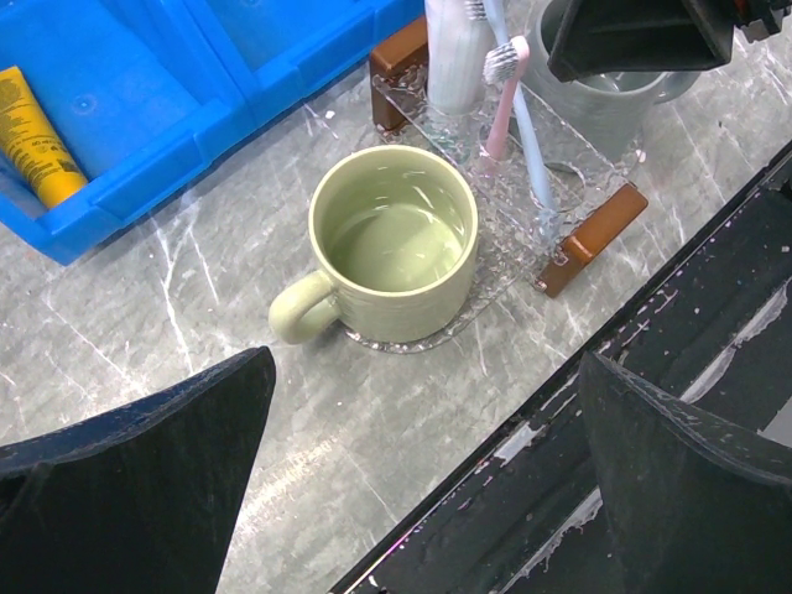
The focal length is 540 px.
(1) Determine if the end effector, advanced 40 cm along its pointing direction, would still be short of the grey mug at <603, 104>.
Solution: No.
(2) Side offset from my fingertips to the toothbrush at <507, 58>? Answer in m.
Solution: right 0.029
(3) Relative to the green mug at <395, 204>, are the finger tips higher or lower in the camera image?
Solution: Lower.
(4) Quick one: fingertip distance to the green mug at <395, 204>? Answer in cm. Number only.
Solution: 22.9
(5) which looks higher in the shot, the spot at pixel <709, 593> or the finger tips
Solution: The finger tips.
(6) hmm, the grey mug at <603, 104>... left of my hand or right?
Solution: right
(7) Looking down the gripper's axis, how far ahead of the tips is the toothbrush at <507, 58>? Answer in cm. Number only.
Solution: 12.6
